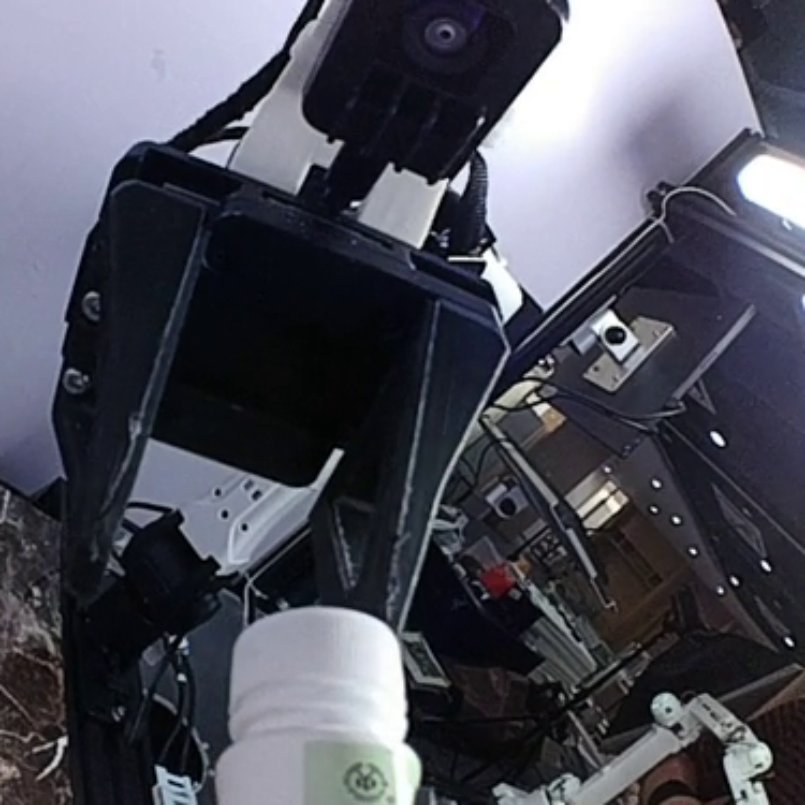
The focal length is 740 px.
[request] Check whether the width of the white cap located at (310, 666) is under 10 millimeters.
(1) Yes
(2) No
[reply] (2) No
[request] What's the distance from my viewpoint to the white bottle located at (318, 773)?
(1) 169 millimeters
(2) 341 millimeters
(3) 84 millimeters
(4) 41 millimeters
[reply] (3) 84 millimeters
